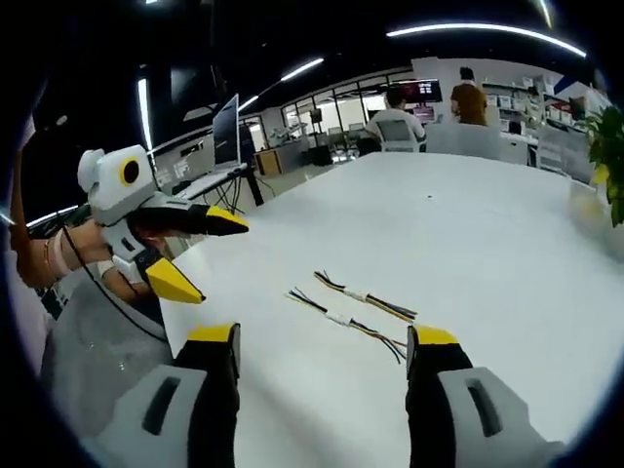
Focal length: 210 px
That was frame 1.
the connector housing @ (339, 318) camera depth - 9.0 inches
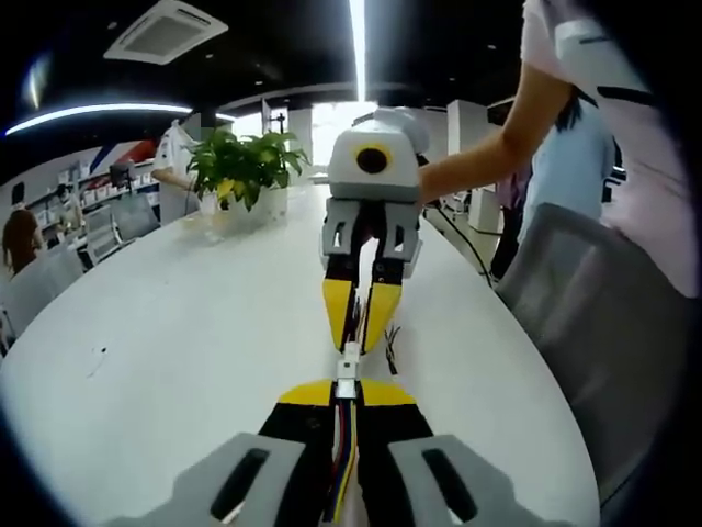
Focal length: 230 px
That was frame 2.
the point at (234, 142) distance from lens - 20.2 inches
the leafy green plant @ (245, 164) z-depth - 21.3 inches
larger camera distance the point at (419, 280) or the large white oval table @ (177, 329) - The point at (419, 280)
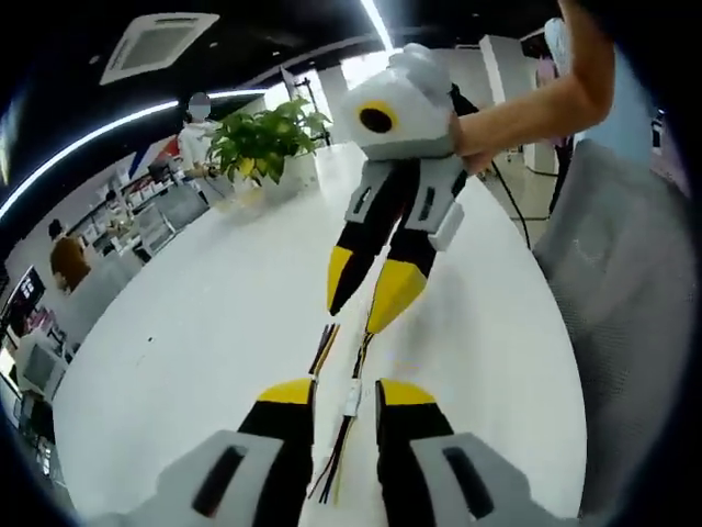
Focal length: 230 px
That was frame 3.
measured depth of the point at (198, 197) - 83.7 inches
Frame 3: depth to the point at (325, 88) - 167.8 inches
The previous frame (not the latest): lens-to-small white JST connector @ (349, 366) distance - 5.0 inches
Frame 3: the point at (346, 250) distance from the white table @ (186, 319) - 12.7 inches
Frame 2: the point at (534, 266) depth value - 10.3 inches
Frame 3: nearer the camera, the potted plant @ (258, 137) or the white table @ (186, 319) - The white table
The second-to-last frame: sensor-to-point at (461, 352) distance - 8.6 inches
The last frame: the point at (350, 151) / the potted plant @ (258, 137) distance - 29.2 inches
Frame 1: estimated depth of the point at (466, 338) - 6.1 inches
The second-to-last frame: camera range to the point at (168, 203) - 44.2 inches
